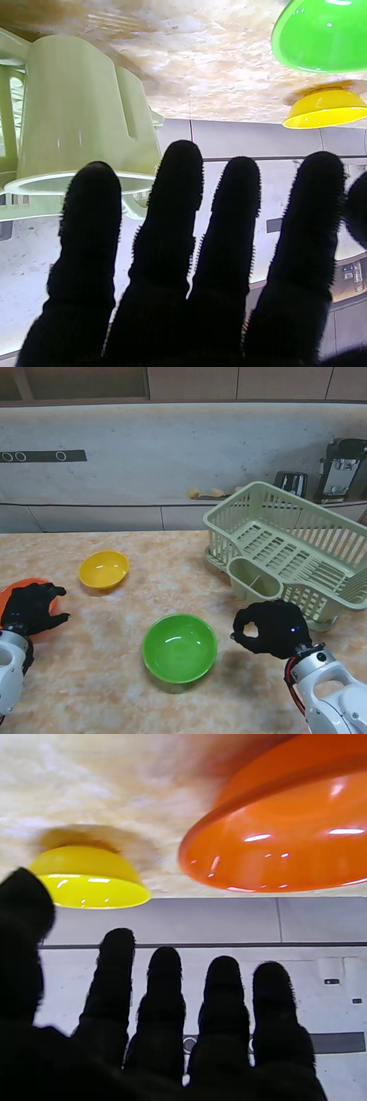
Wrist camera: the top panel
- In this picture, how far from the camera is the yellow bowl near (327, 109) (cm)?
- 45 cm
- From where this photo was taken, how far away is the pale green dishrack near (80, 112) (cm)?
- 18 cm
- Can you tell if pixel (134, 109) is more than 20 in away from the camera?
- no
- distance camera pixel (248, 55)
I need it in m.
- 0.34 m
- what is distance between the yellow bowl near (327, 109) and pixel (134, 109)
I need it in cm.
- 36 cm
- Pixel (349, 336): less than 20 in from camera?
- no
